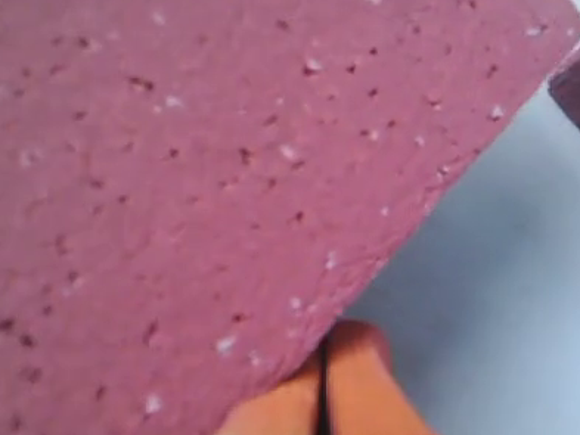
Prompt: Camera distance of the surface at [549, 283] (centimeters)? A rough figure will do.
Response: 19 cm

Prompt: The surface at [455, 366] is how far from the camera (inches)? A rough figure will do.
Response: 7 in

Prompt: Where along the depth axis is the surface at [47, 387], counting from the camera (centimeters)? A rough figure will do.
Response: 10 cm

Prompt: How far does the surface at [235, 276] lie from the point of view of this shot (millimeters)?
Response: 98 mm

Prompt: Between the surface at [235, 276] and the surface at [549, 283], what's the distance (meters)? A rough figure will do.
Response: 0.12 m

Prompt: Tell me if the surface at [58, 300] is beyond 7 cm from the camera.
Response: Yep

